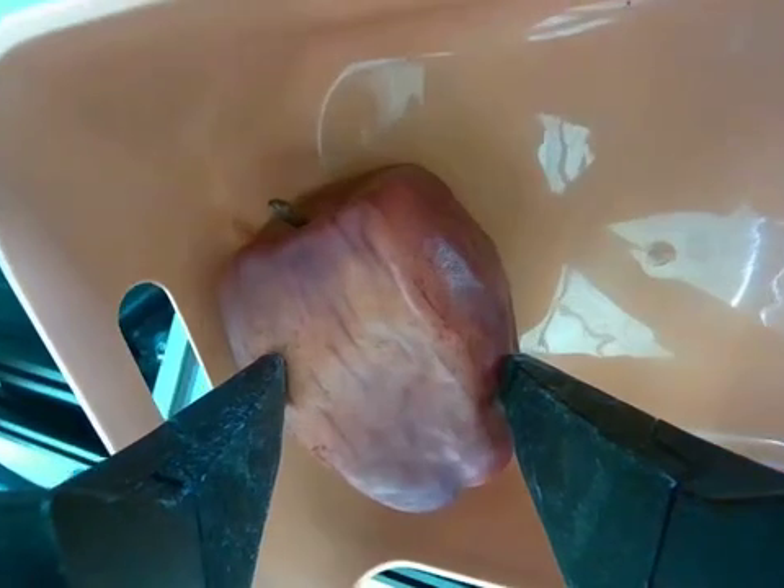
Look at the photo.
Along the approach vector, what's the offset from the TCP to the orange-red tray @ [655, 245]?
Answer: 0.020 metres.
how much sideways and how much vertical for the gripper to target the dark-red fruit @ [386, 329]
Answer: Left: 0.005 metres, up: 0.013 metres.
Checking: how far is the dark-red fruit @ [386, 329] from my camera right now?
(1) 0.160 metres
(2) 0.247 metres
(3) 0.104 metres
(4) 0.068 metres
Answer: (3) 0.104 metres
Tell me how to nudge the arm so it's aiming right at the orange-red tray @ [655, 245].
(1) left: 0.056 metres, up: 0.024 metres
(2) right: 0.056 metres, down: 0.024 metres
(3) right: 0.056 metres, up: 0.024 metres
(4) left: 0.056 metres, down: 0.024 metres
Answer: (3) right: 0.056 metres, up: 0.024 metres
